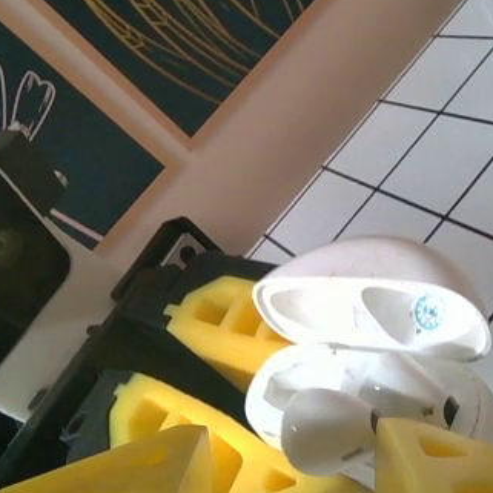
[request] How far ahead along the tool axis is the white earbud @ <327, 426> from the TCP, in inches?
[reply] 0.2 in
